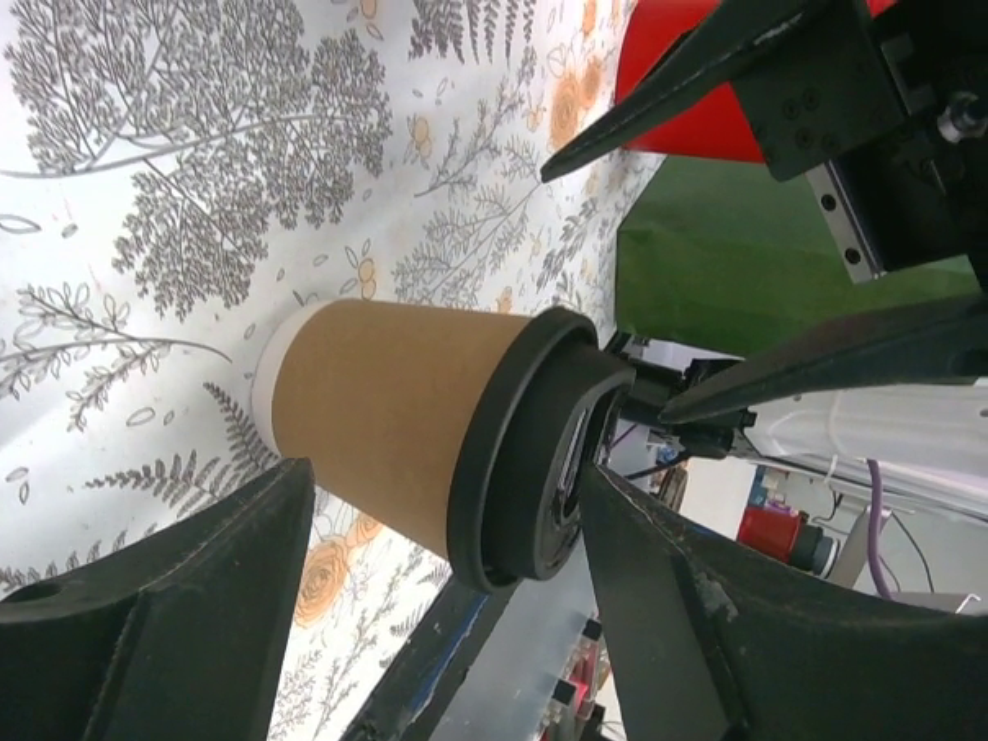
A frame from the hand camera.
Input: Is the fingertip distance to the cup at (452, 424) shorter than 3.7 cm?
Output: yes
